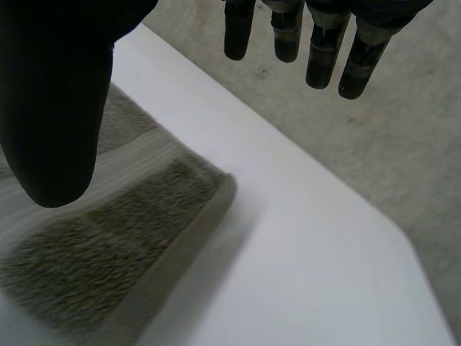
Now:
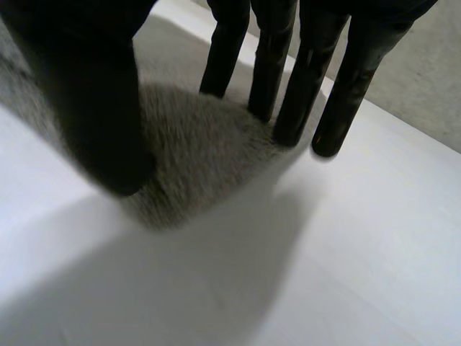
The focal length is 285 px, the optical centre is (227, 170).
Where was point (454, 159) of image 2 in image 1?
[319, 174]
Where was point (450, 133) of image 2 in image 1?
[320, 149]
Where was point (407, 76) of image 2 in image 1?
[288, 92]
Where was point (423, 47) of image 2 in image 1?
[302, 68]
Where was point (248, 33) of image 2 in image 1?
[144, 25]
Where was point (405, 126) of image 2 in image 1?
[283, 139]
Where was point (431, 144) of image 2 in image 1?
[303, 158]
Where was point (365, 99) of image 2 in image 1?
[252, 109]
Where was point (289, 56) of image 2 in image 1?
[183, 56]
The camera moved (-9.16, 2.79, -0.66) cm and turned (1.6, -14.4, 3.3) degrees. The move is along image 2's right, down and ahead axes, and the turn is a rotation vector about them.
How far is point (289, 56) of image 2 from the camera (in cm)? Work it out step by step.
Same point in image 1: (183, 56)
Lens distortion: small
Without the rotation = (183, 56) rotated by (-1.6, 14.4, -3.3) degrees = (249, 67)
Disparity in x = 249 - 289 = -40 px
Pixels from centre = 249 - 227 = 22 px
Depth = (focal length × move right - pixels from centre × move ahead) / disparity = (285 × (-9.16) - 22 × (-0.66)) / (-40) = (-2610.6 - (-14.52)) / (-40) = -2596.08 / (-40) = 64.9 cm
